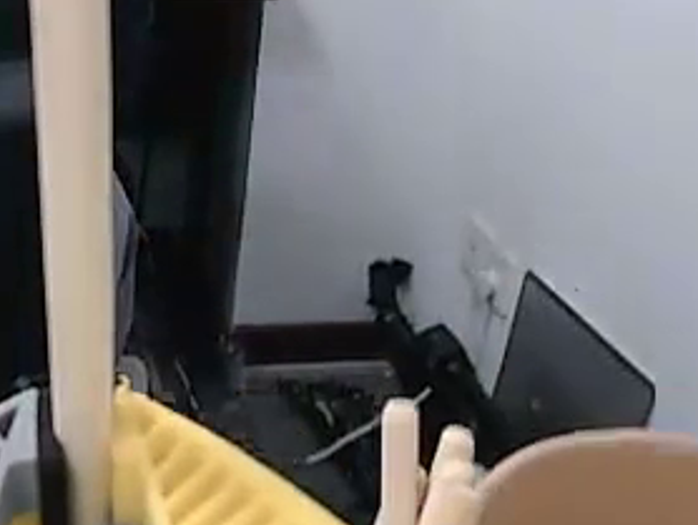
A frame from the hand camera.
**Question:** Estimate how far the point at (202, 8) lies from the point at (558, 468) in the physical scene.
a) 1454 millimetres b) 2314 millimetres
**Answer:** a) 1454 millimetres

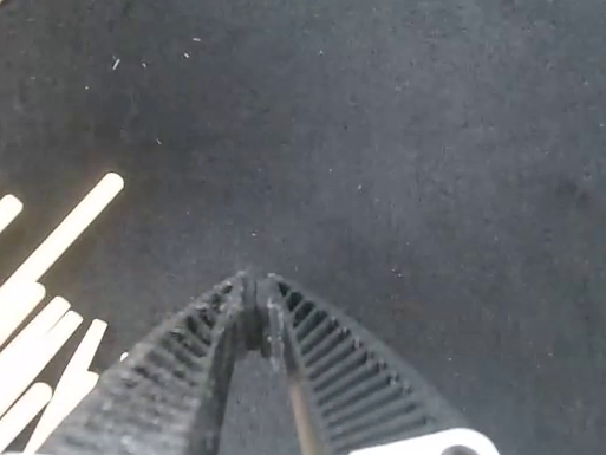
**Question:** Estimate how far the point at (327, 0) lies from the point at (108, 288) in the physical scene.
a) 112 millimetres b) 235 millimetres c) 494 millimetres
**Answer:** a) 112 millimetres

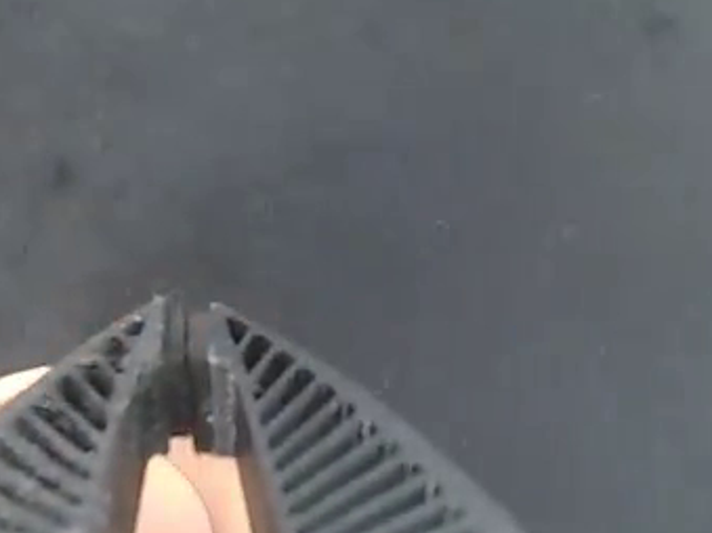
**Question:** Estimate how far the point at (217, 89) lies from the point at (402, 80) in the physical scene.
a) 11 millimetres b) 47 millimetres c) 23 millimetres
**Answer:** b) 47 millimetres

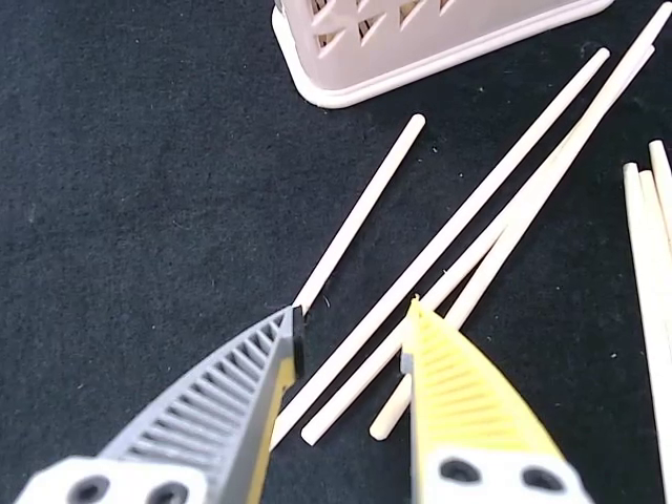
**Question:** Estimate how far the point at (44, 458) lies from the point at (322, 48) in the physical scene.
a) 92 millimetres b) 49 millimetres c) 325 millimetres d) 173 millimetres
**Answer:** d) 173 millimetres

